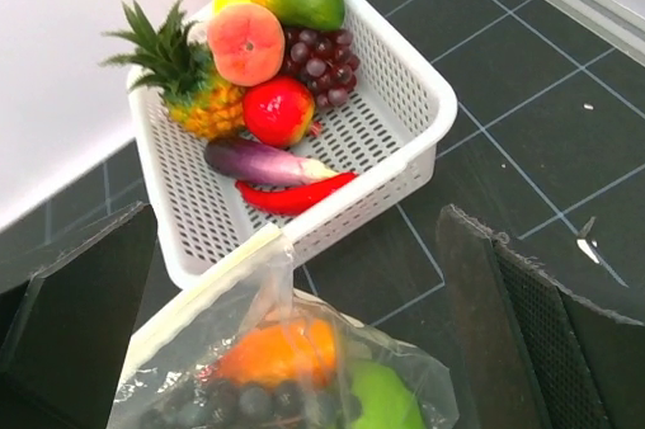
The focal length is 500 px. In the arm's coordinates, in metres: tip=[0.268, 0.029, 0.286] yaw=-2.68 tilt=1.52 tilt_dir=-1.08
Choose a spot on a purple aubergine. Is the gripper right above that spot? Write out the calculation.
Purple aubergine: pixel (243, 159)
Where the gripper would land: (480, 397)
Error right in the image ≈ -0.183 m
Error up in the image ≈ 0.234 m
Image right, in the arm's axes = (cos(yaw), sin(yaw)) = (cos(-2.68), sin(-2.68)) = (-0.895, -0.445)
Image up, in the arm's axes = (-sin(yaw), cos(yaw)) = (0.445, -0.895)
Move = error right * image right + error up * image up = -0.183 * (-0.895, -0.445) + 0.234 * (0.445, -0.895) = (0.268, -0.128) m
New position = tip + move = (0.268, 0.029) + (0.268, -0.128) = (0.536, -0.099) m
Length of the move = sqrt(0.268^2 + (-0.128)^2) = 0.297 m
Lined up (within 0.02 m)? 0.297 >= 0.02, so no
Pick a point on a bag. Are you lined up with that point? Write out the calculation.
Bag: pixel (285, 396)
Where the gripper would land: (480, 397)
Error right in the image ≈ -0.080 m
Error up in the image ≈ -0.017 m
Image right, in the arm's axes = (cos(yaw), sin(yaw)) = (cos(-2.68), sin(-2.68)) = (-0.895, -0.445)
Image up, in the arm's axes = (-sin(yaw), cos(yaw)) = (0.445, -0.895)
Move = error right * image right + error up * image up = -0.080 * (-0.895, -0.445) + (-0.017) * (0.445, -0.895) = (0.064, 0.051) m
New position = tip + move = (0.268, 0.029) + (0.064, 0.051) = (0.332, 0.080) m
Length of the move = sqrt(0.064^2 + 0.051^2) = 0.082 m
Lined up (within 0.02 m)? 0.082 >= 0.02, so no
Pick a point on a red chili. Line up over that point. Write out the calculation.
Red chili: pixel (291, 201)
Where the gripper would land: (480, 397)
Error right in the image ≈ -0.133 m
Error up in the image ≈ 0.177 m
Image right, in the arm's axes = (cos(yaw), sin(yaw)) = (cos(-2.68), sin(-2.68)) = (-0.895, -0.445)
Image up, in the arm's axes = (-sin(yaw), cos(yaw)) = (0.445, -0.895)
Move = error right * image right + error up * image up = -0.133 * (-0.895, -0.445) + 0.177 * (0.445, -0.895) = (0.198, -0.099) m
New position = tip + move = (0.268, 0.029) + (0.198, -0.099) = (0.466, -0.070) m
Length of the move = sqrt(0.198^2 + (-0.099)^2) = 0.221 m
Lined up already (within 0.02 m)? 0.221 >= 0.02, so no
